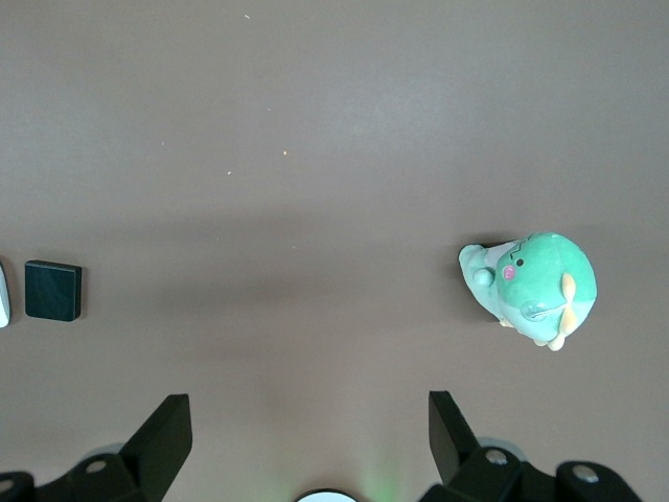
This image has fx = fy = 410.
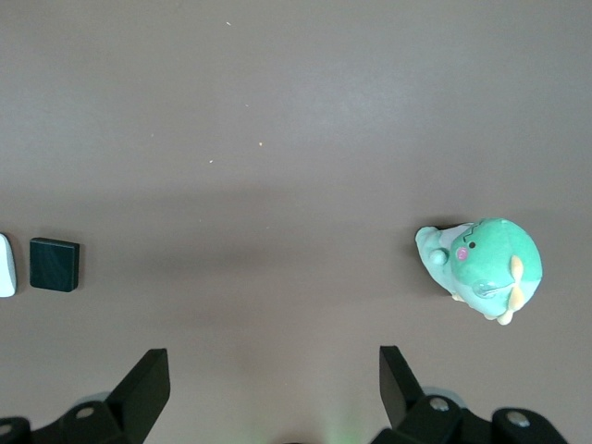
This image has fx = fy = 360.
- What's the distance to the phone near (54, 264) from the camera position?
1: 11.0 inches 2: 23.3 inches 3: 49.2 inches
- 2
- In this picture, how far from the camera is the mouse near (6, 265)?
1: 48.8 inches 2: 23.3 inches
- 2
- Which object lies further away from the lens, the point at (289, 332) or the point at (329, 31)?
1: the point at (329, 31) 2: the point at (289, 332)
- 2
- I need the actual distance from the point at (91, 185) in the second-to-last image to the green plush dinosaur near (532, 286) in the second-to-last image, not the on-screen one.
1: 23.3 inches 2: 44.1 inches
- 1
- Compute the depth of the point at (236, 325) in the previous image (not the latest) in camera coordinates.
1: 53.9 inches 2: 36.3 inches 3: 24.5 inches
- 3
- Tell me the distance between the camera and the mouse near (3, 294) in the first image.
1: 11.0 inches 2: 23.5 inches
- 2
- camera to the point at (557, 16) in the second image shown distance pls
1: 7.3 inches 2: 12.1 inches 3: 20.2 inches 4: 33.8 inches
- 3
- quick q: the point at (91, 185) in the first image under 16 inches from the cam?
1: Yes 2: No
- 2
